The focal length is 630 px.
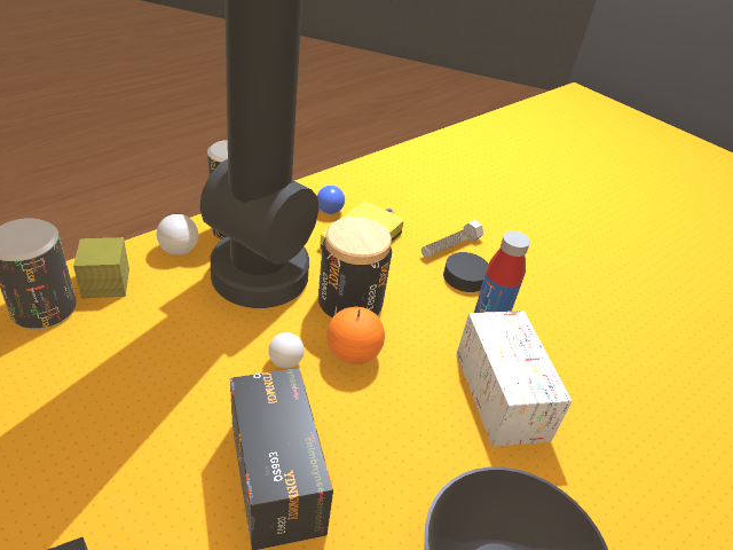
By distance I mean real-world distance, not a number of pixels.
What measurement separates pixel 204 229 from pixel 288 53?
1.145 ft

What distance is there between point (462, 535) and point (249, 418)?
0.218 meters

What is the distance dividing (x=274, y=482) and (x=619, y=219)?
73.3 centimetres

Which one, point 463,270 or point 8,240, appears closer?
point 8,240

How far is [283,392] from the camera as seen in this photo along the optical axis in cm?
58.1

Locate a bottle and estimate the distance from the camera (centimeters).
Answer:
[504, 274], 72.0 centimeters

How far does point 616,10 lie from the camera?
1288 millimetres

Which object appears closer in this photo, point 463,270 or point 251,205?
point 251,205

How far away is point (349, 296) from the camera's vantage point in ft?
2.401

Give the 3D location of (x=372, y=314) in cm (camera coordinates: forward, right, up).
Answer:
(70.3, 0.7, -4.4)

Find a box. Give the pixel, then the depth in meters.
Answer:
(280, 458), 0.528 meters

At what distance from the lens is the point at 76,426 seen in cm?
61.3

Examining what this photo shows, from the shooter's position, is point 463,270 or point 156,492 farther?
point 463,270

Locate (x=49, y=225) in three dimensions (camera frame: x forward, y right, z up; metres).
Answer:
(0.676, -0.352, 0.055)

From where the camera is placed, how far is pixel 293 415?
1.847 ft

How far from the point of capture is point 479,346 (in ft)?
2.226

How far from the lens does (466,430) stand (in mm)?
668

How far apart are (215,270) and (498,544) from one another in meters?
0.436

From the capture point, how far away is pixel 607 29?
4.315 ft

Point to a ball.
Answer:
[285,350]
